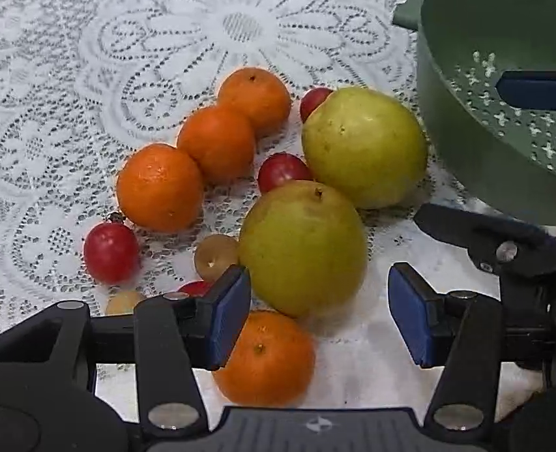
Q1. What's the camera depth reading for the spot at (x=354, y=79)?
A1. 0.336 m

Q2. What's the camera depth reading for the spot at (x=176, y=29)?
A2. 0.351 m

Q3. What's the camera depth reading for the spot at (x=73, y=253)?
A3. 0.263 m

